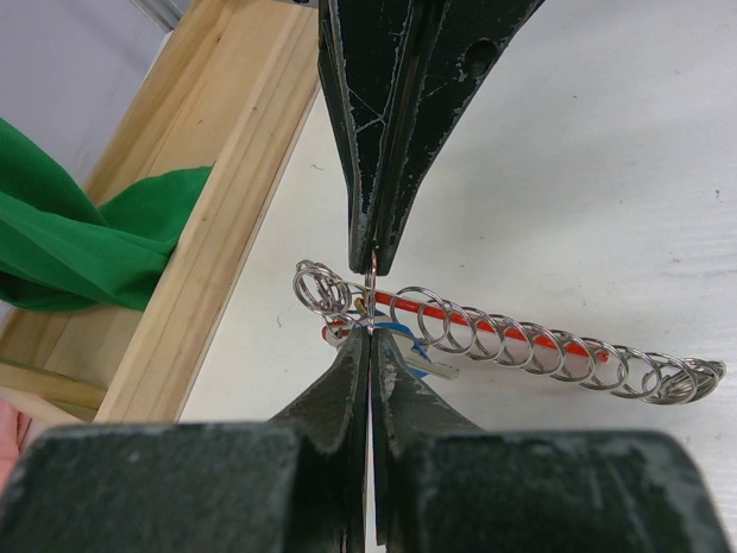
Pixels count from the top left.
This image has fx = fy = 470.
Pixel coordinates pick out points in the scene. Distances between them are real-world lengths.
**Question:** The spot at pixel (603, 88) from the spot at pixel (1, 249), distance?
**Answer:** 0.402 m

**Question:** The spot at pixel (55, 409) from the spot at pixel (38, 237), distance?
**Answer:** 0.132 m

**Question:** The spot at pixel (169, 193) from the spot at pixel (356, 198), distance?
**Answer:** 0.361 m

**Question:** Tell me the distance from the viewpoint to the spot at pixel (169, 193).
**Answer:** 0.440 m

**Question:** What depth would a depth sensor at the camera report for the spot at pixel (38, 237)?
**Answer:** 0.276 m

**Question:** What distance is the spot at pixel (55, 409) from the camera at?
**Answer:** 0.330 m

